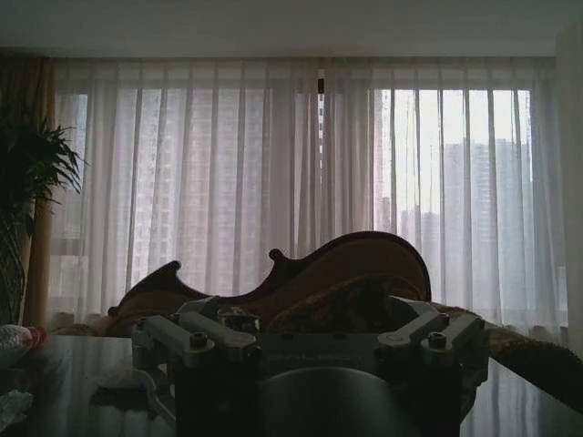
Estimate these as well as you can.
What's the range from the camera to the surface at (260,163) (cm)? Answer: It's 254.5 centimeters away.
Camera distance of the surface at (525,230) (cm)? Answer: Roughly 244.2 centimeters.
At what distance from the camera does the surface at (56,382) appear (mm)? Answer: About 434 millimeters.
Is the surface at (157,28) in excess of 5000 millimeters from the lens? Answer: No
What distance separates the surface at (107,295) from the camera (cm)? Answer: Approximately 251.2 centimeters.
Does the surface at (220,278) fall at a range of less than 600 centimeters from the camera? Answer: Yes
